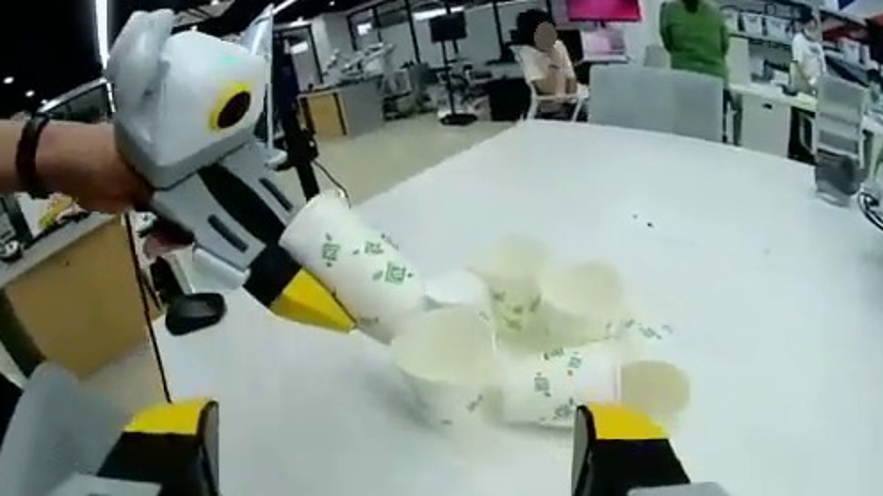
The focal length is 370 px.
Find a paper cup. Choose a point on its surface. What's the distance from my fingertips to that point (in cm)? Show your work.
Where the fingertips would meet: at (425, 380), depth ≈ 12.8 cm
Paper cup: at (330, 240), depth ≈ 20.9 cm
Ahead = object depth − fingertip depth = 20.9 − 12.8 = 8.1 cm
Right of the fingertips ≈ -4.7 cm
Down from the fingertips ≈ -4.8 cm
Distance = √(ahead² + right² + down²) = √(8.1² + (-4.7)² + (-4.8)²) = 10.5 cm
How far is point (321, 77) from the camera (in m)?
5.258
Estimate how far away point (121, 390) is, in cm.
127.9
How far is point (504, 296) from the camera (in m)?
0.321
